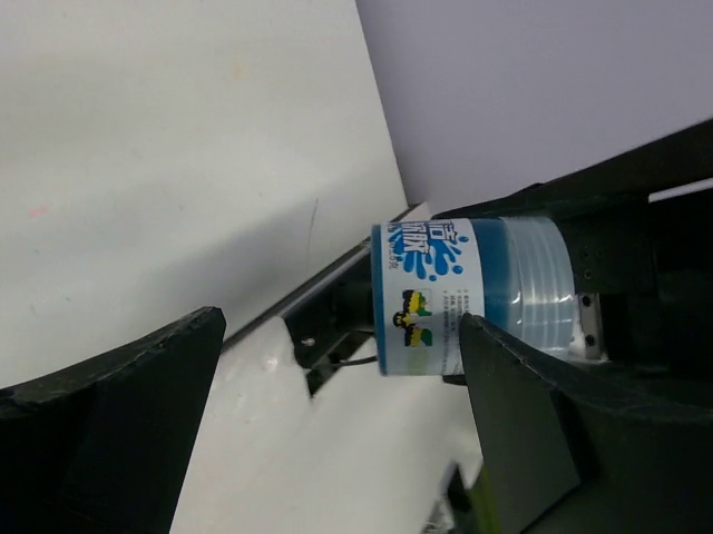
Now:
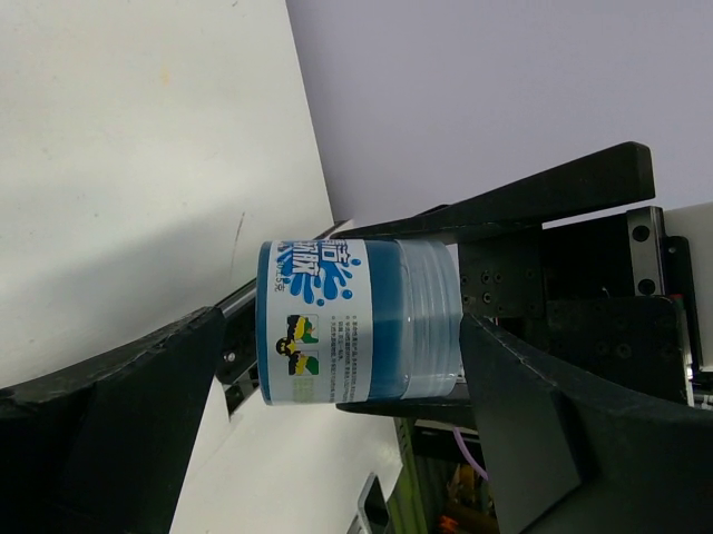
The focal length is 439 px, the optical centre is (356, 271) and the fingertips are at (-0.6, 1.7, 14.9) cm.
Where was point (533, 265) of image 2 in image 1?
[638, 239]
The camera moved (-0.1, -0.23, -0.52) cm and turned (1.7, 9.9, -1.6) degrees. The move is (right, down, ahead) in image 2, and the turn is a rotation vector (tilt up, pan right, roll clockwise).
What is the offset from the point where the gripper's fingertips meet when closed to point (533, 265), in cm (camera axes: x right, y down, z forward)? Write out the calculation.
Match in image 1: (638, 239)
Lens distortion: small
Without the rotation = (638, 239) rotated by (-1.7, -9.9, 1.6) degrees = (541, 261)
Disparity in x = 541 − 533 = 8 px, too small to triangulate
Depth ≈ 18.9 cm
Right of the camera = (x − centre x) × depth ÷ focal length = (533 − 356) × 18.9 ÷ 439 = 7.6 cm
Down from the camera = (y − centre y) × depth ÷ focal length = (265 − 271) × 18.9 ÷ 439 = -0.3 cm
From the fingertips = (right, down, depth) − fingertips = (7.6, -0.3, 18.9) − (-0.6, 1.7, 14.9) = (8.2, -2.0, 4.0) cm
Between the fingers? no
